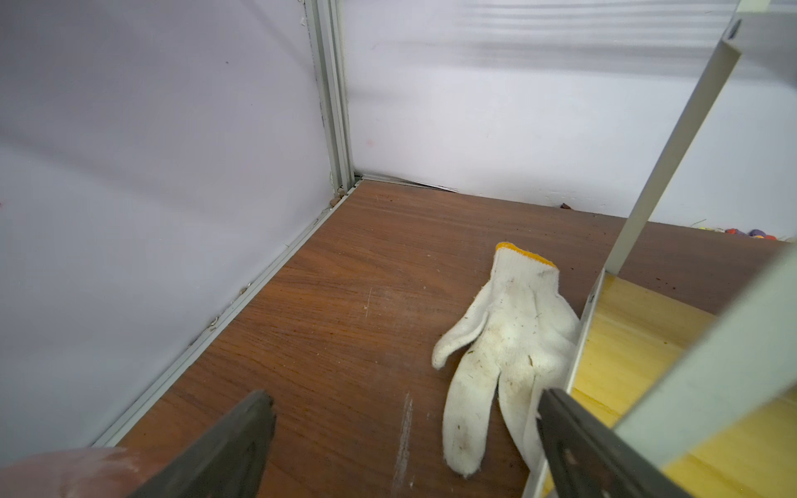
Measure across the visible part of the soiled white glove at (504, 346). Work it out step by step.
True size ≈ 20.2 cm
Opposite edges: (463, 476), (535, 254)
Apparent size = √((535 − 463)² + (476 − 254)²) = 233 px
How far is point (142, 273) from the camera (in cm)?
24.3
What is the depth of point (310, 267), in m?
0.31
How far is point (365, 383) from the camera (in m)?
0.21
